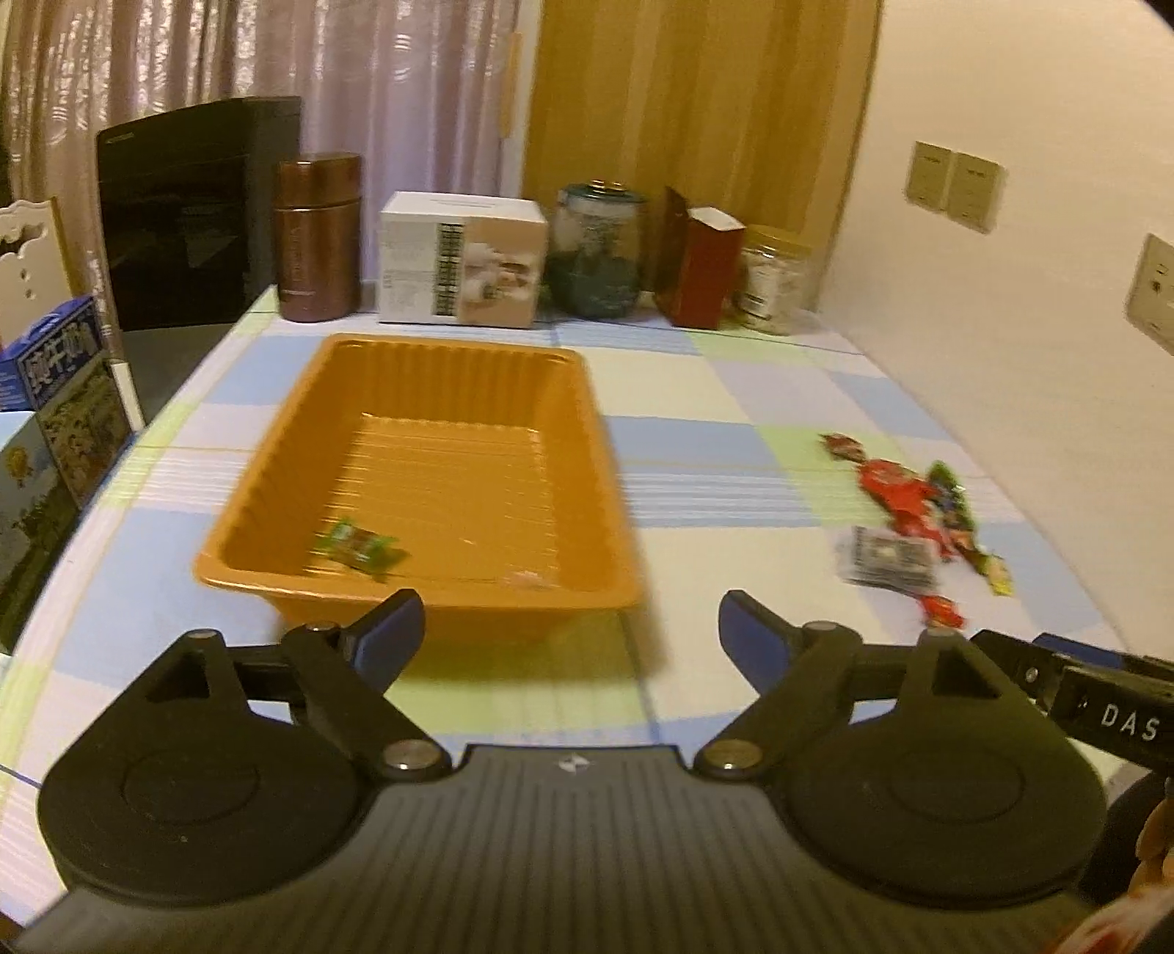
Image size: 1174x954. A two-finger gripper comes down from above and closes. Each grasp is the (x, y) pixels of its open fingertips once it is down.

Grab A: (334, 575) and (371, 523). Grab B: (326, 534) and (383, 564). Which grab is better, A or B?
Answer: A

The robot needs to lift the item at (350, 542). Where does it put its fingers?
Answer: [[335, 575], [373, 525]]

